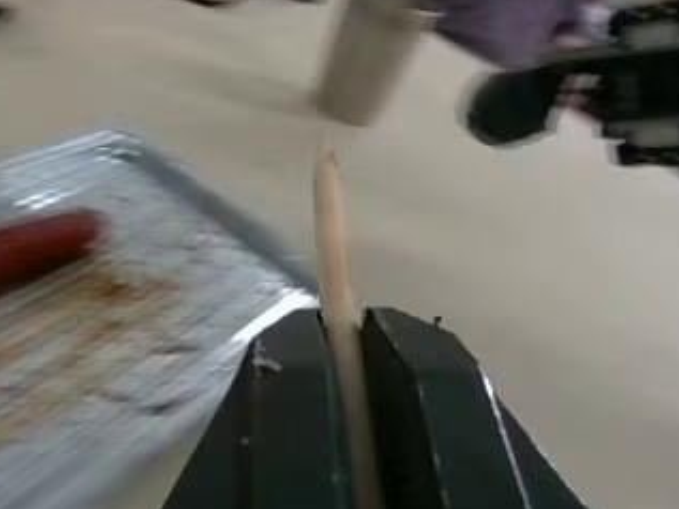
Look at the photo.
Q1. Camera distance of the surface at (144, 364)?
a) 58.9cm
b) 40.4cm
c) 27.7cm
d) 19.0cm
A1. c) 27.7cm

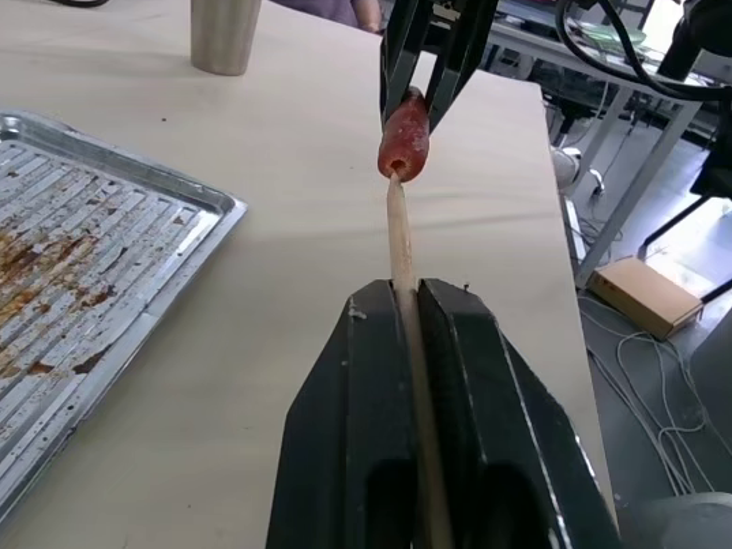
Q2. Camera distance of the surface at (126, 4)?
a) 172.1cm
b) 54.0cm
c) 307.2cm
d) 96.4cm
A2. b) 54.0cm

